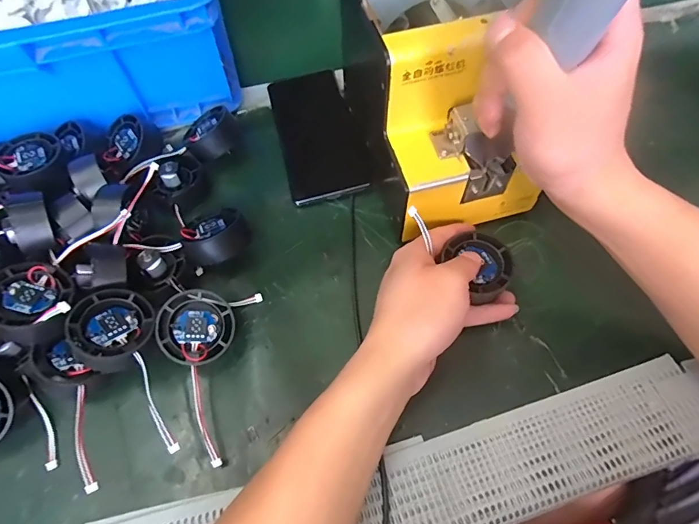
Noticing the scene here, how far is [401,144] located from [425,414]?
0.20m

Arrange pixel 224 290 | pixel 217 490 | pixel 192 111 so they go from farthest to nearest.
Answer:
pixel 192 111, pixel 224 290, pixel 217 490

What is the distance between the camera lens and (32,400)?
0.977ft

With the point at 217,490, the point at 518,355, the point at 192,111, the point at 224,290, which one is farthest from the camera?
the point at 192,111

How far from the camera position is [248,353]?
1.052ft

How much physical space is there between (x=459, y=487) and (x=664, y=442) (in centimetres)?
14.4

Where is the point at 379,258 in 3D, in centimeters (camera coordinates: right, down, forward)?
(2.6, -0.3, 36.0)

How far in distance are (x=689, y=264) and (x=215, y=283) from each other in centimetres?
32.3

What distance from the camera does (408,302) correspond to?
0.25 meters

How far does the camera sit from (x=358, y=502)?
24.0cm

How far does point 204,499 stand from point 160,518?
0.03 meters

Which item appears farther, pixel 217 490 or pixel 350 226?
pixel 350 226

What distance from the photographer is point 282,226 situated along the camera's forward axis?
0.38 metres

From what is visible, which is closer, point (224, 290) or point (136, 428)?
point (136, 428)

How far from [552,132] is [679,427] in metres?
0.23

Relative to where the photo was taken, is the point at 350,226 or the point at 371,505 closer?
the point at 371,505

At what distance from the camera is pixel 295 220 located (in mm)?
380

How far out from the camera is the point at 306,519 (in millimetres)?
218

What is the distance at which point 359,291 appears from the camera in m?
0.34

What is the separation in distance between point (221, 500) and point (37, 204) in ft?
0.83

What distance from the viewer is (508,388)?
0.30 meters

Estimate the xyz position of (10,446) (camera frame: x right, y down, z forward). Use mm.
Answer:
(-239, 130, 297)

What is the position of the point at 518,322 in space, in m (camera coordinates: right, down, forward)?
(0.130, 0.046, 0.326)
